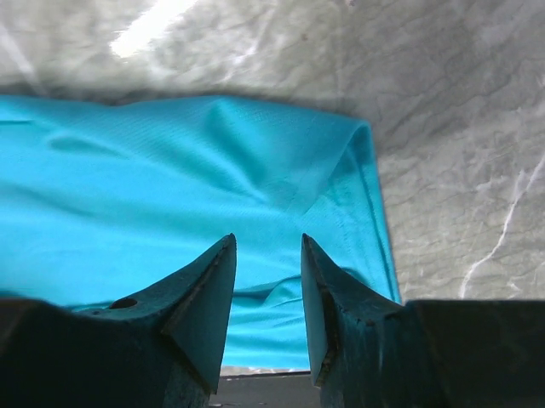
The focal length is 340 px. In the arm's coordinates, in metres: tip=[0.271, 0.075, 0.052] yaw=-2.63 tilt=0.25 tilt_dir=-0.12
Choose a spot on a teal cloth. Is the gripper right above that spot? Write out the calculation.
Teal cloth: at (116, 195)
Spot straight below the gripper: (281, 201)
Error right in the picture ≈ -0.106 m
Error up in the picture ≈ -0.019 m
Picture right, in the arm's axes = (cos(yaw), sin(yaw)) = (cos(-2.63), sin(-2.63)) = (-0.872, -0.490)
Picture up, in the arm's axes = (-sin(yaw), cos(yaw)) = (0.490, -0.872)
Move = error right · picture right + error up · picture up = -0.106 · (-0.872, -0.490) + (-0.019) · (0.490, -0.872) = (0.083, 0.069) m
New position = tip + move = (0.271, 0.075) + (0.083, 0.069) = (0.354, 0.144) m
Length of the move = √(0.083² + 0.069²) = 0.108 m
Lined up (within 0.02 m)? 0.108 ≥ 0.02, so no
